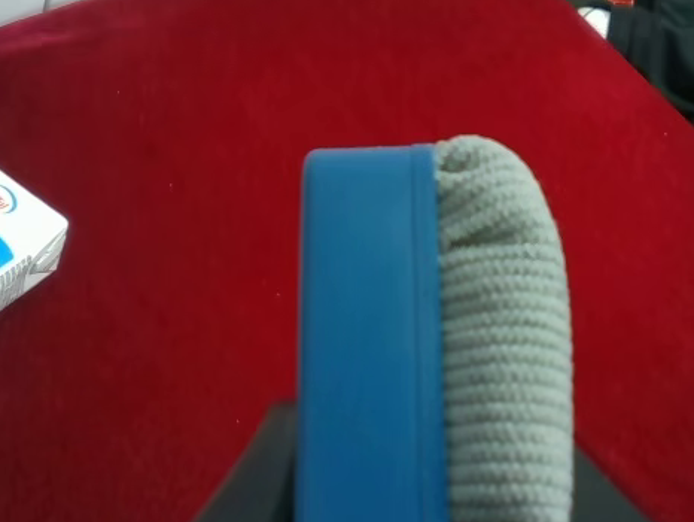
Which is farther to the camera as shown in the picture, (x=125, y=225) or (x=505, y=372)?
(x=125, y=225)

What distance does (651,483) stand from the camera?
0.52 m

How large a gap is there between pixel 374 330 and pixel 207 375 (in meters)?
0.37

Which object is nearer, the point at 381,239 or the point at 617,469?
the point at 381,239

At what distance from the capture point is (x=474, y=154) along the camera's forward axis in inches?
3.67

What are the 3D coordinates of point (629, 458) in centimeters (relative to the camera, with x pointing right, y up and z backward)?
(16.3, -11.4, -52.4)

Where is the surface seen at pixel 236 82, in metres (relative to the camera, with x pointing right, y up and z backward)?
(-0.069, 0.111, -0.569)

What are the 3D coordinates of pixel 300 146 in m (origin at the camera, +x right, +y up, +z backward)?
(-0.029, 0.070, -0.561)

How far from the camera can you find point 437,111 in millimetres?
636

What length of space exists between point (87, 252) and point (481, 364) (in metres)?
0.40

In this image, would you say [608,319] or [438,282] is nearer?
[438,282]

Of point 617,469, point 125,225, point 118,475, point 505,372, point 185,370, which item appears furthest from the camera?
point 617,469

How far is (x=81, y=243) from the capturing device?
0.46 metres

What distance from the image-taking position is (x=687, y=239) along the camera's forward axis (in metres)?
0.67

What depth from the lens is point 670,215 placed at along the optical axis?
0.68 m

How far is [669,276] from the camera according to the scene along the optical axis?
63.5 cm

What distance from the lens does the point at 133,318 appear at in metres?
0.45

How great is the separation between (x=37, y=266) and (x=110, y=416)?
75mm

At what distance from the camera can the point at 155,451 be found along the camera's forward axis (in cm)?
41.2

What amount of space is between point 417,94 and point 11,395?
35.3 cm

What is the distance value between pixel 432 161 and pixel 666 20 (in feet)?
3.28

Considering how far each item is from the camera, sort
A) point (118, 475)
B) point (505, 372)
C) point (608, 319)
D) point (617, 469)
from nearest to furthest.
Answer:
1. point (505, 372)
2. point (118, 475)
3. point (617, 469)
4. point (608, 319)

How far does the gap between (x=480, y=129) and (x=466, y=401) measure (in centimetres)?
57.7
